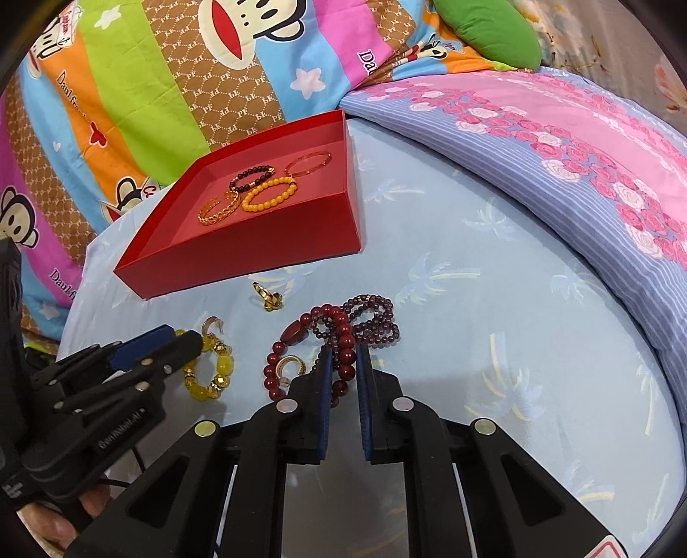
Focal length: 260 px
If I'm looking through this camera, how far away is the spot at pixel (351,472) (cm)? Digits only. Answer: 10.3
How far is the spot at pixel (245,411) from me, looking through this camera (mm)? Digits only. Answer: 134
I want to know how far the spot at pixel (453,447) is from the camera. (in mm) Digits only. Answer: 61
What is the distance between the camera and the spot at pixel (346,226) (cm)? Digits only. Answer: 16.8
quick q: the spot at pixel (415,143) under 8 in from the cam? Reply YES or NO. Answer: NO.
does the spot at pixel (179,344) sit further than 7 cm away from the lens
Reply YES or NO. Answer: YES.
